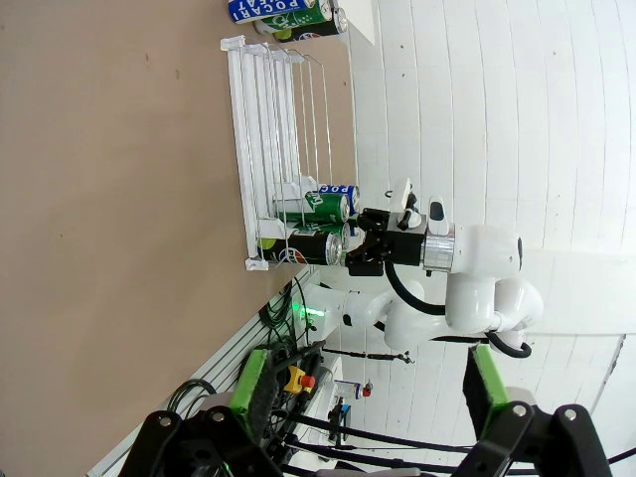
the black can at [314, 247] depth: 56 cm.
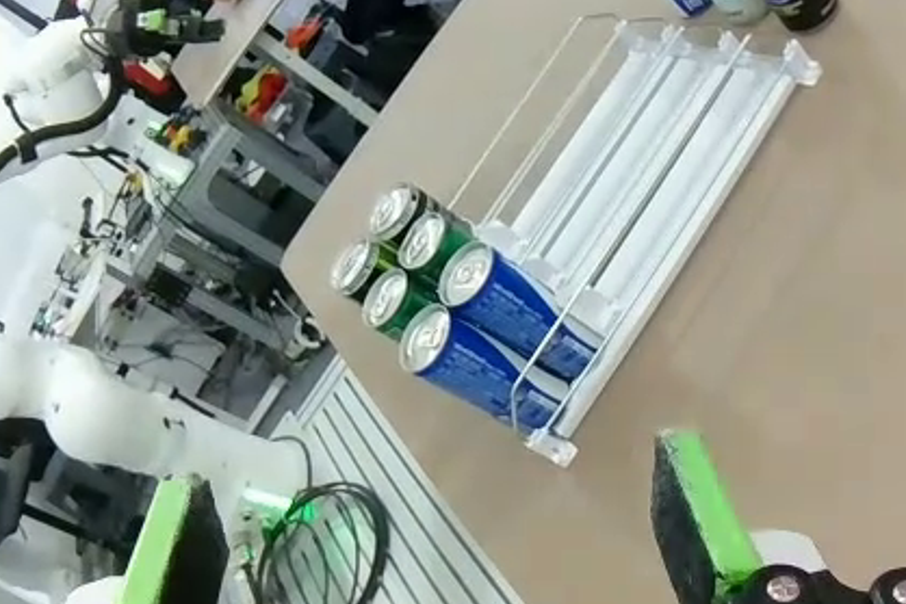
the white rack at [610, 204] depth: 69 cm.
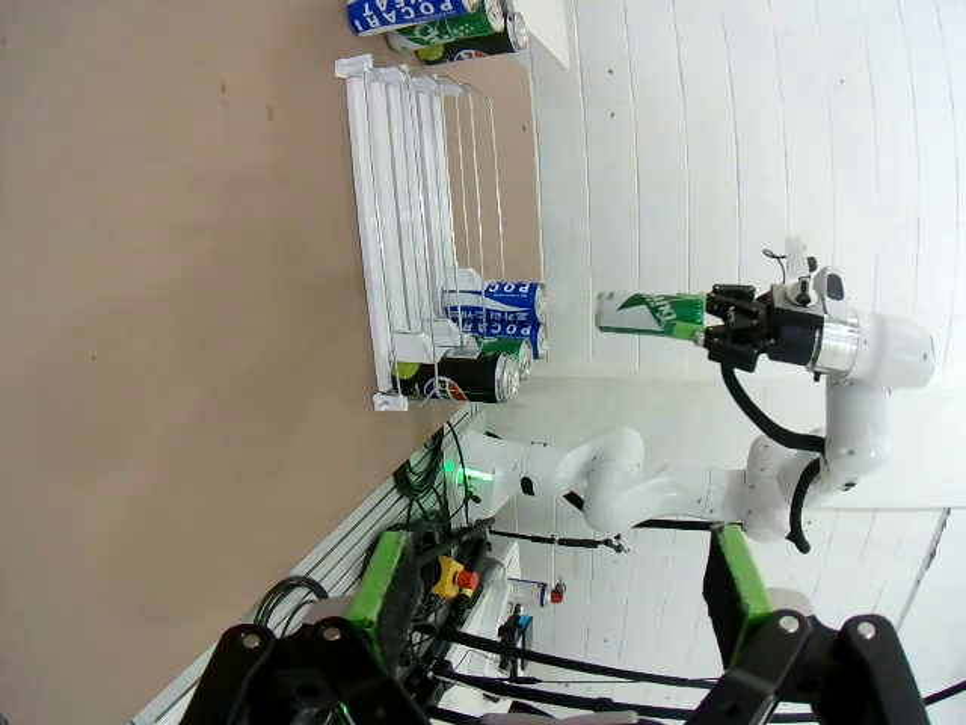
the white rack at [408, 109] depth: 60 cm.
